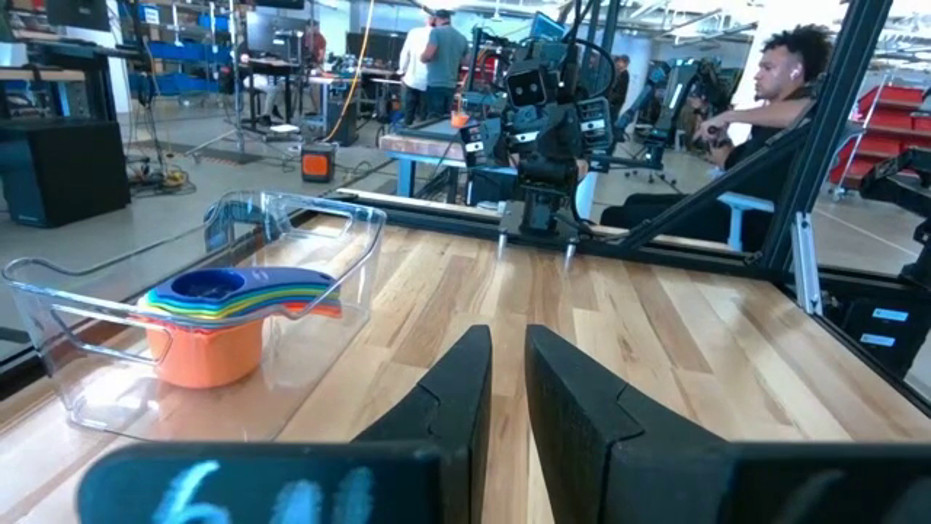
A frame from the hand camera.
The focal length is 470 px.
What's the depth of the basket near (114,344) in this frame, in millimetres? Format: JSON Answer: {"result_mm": 397}
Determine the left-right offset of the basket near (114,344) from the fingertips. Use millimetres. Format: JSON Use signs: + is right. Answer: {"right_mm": -313}
